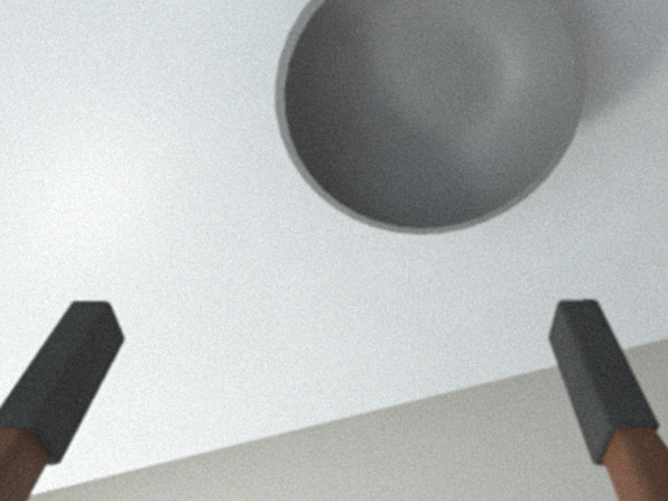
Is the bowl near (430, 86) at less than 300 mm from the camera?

Yes

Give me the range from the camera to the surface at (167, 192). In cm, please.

22.8 cm

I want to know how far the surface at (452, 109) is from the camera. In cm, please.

18.9 cm

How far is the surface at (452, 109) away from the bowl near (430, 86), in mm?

12 mm

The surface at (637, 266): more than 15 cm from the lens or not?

Yes

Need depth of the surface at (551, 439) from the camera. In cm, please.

43.4 cm

